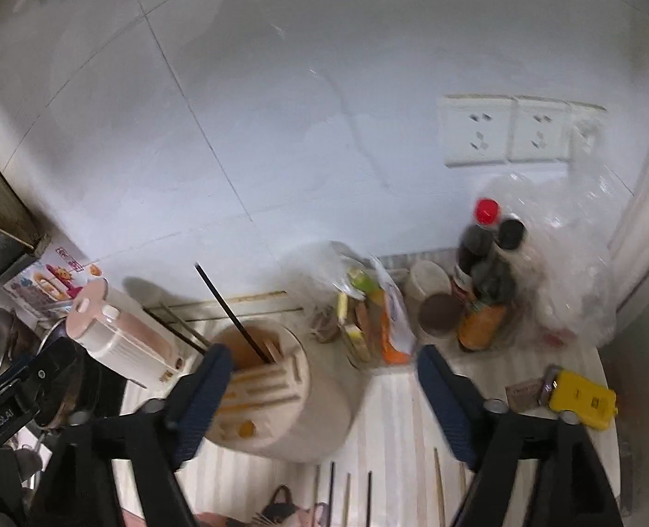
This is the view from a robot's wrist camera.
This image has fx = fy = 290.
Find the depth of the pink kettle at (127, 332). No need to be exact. approximately 355 mm
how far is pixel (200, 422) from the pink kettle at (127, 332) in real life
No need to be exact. approximately 388 mm
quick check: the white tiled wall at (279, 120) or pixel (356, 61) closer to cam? pixel (356, 61)
